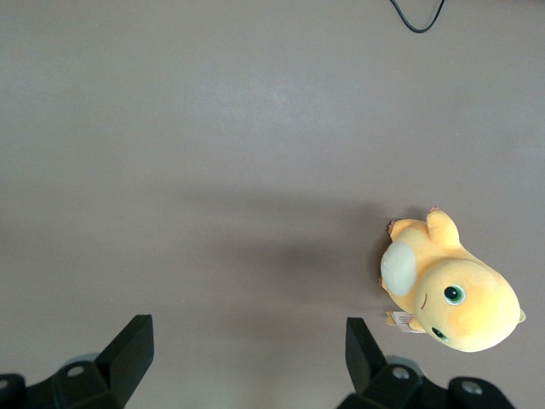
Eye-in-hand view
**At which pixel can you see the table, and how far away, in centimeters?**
column 214, row 171, 56.2 centimetres

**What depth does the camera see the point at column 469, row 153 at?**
55.9 centimetres or so.

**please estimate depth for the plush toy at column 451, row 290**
That's 42.8 centimetres.

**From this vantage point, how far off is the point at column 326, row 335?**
The depth is 63.0 centimetres.

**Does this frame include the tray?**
no

